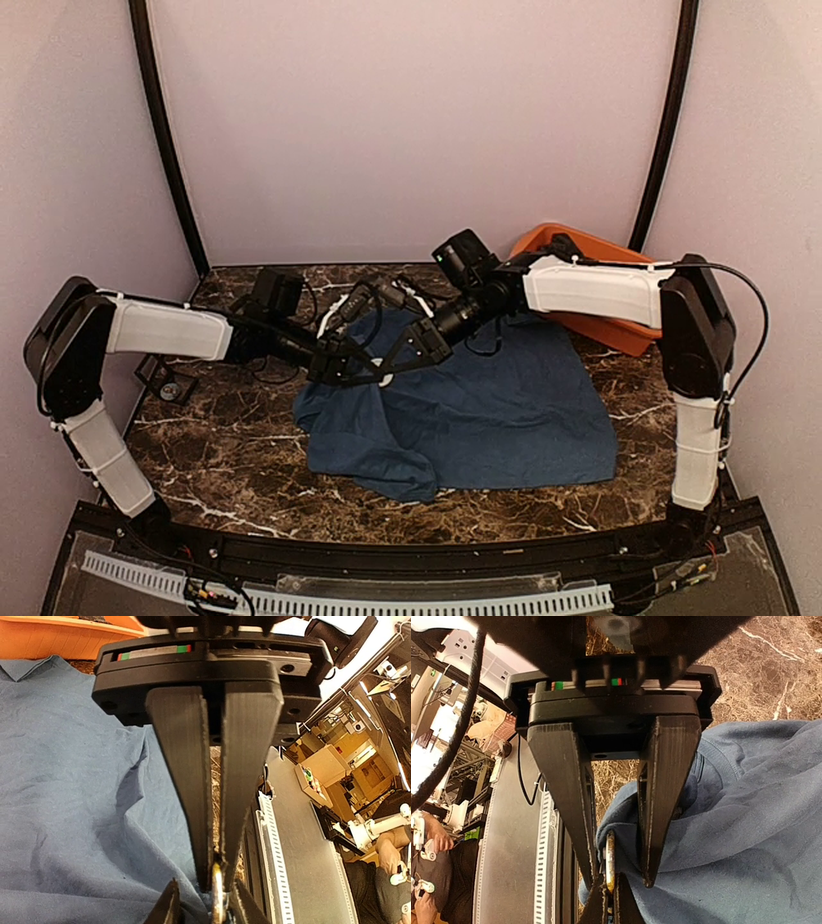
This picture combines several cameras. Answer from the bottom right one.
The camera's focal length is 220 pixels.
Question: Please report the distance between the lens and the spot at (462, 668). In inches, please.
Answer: 11.4 in

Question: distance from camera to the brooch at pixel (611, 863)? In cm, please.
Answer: 8.8 cm

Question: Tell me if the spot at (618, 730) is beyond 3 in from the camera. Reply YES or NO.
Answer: YES

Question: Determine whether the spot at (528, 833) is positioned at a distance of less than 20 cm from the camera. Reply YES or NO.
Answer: NO

